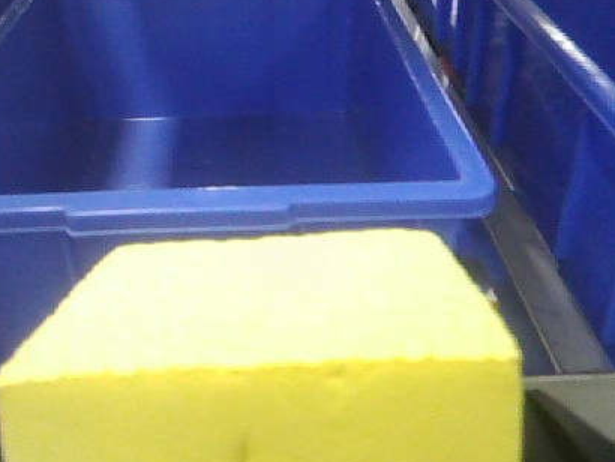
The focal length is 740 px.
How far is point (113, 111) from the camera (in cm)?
87.4
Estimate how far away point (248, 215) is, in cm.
41.3
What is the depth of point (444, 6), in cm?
86.2
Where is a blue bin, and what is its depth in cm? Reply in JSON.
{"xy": [192, 101], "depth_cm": 87.4}
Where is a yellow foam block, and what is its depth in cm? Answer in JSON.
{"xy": [263, 432], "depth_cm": 7.6}
